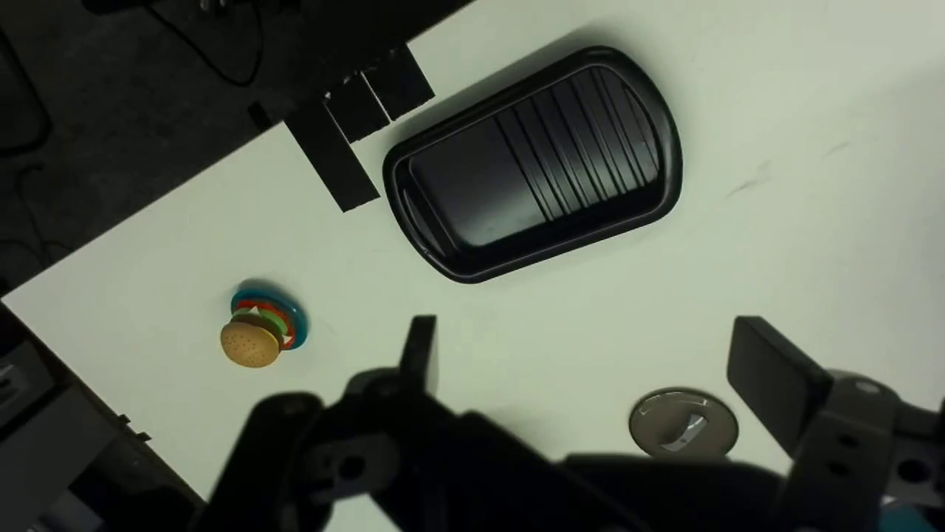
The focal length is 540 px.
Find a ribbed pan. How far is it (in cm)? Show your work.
Position in the image: (531, 166)
Endpoints: (407, 240), (669, 109)
Span in pixels = √((669 - 407)² + (240 - 109)²) = 293 px
True span ≈ 25.9 cm
Distance = focal length × true span / span in pixels = 540 × 25.9 / 293 = 47.7 cm
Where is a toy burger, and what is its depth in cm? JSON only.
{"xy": [251, 344], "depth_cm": 63.2}
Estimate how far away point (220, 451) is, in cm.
86.1
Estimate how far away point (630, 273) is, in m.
0.520
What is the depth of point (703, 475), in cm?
9.3
